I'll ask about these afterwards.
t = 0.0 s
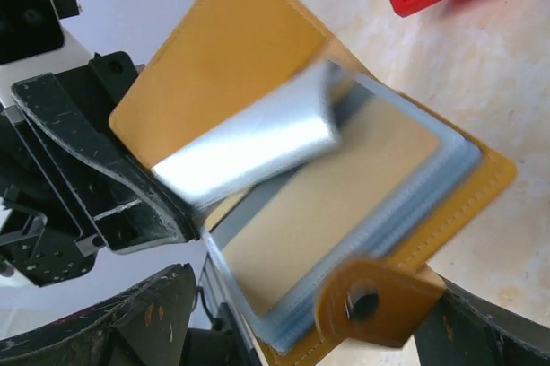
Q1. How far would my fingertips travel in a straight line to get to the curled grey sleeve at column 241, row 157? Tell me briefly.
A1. Roughly 0.048 m.

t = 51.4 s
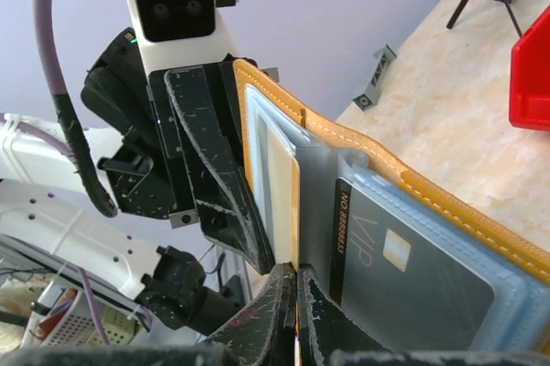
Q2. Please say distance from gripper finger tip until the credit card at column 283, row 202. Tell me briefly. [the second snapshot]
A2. It measures 0.027 m.

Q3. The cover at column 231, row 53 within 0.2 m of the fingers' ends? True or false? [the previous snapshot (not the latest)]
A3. True

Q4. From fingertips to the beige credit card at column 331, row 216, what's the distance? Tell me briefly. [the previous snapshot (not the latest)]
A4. 0.030 m away.

